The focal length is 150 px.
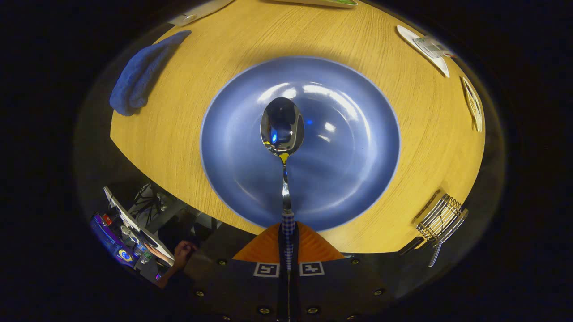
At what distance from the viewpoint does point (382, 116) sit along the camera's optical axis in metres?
0.121

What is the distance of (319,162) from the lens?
0.517 ft

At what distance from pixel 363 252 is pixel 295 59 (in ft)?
1.265

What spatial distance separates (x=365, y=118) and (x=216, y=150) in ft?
0.534

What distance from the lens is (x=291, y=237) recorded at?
0.118 metres

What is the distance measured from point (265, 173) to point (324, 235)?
14.8 centimetres

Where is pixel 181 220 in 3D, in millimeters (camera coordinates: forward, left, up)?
(870, 875, -495)

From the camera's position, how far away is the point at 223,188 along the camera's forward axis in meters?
0.148

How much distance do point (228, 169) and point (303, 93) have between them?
124 mm

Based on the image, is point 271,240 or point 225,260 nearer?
point 225,260

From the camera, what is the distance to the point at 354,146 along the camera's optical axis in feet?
0.488

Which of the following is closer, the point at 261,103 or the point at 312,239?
the point at 312,239

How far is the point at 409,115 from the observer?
0.136 meters

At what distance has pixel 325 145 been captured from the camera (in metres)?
0.151

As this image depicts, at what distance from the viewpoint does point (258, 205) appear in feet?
0.550

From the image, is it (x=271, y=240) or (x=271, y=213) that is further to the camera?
(x=271, y=213)

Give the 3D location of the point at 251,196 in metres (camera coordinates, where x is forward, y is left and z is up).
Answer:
(0.167, 0.046, -0.041)

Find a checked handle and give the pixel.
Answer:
(435, 256)
